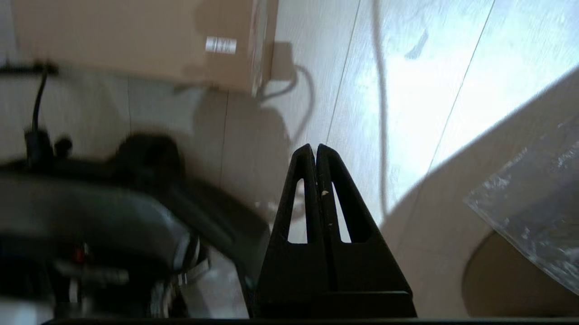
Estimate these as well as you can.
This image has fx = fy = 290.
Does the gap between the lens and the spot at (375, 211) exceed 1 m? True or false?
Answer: False.
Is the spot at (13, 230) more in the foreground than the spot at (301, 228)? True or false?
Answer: True.
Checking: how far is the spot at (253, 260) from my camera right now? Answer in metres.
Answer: 0.429
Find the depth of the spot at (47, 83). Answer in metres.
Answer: 0.576
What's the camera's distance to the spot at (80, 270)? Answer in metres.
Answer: 0.430
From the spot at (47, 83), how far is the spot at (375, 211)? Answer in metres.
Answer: 0.710
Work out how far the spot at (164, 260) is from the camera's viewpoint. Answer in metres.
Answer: 0.400
